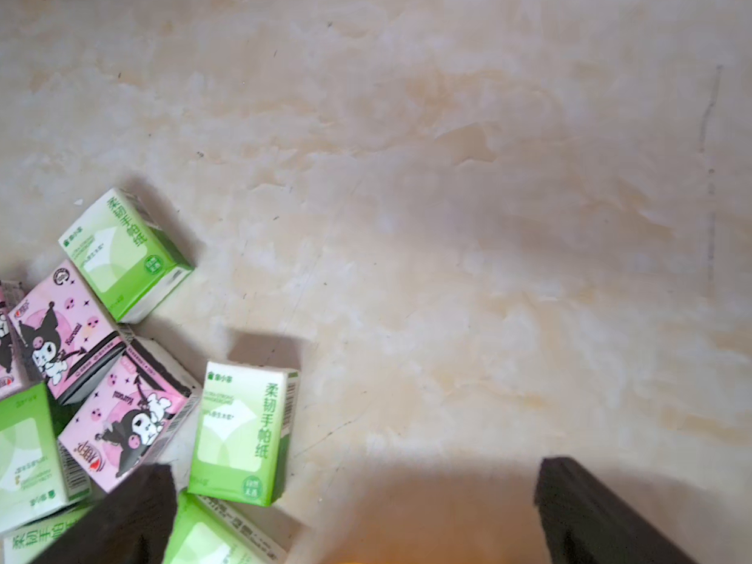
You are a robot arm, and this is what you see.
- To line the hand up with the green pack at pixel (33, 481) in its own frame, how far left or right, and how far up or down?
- 0.20 meters to the left, 0.14 meters down
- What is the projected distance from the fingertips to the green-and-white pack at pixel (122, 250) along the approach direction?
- About 0.19 meters
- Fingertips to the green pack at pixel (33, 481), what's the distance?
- About 0.26 meters
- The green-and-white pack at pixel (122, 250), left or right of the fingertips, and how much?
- 0.16 meters to the left
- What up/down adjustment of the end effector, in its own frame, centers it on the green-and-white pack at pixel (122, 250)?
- 0.03 meters down
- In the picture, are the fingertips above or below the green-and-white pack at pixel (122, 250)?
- Below
